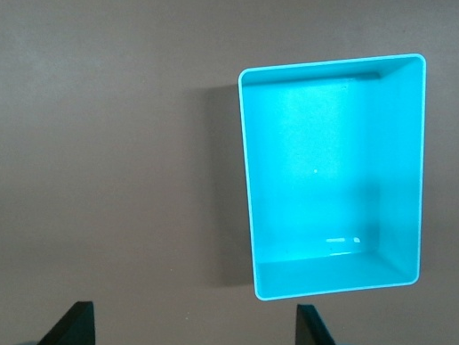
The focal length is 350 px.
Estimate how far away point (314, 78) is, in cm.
53.1
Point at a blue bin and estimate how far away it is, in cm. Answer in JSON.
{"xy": [334, 129], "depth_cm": 55.0}
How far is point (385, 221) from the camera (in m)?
0.577
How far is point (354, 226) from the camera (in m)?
0.586
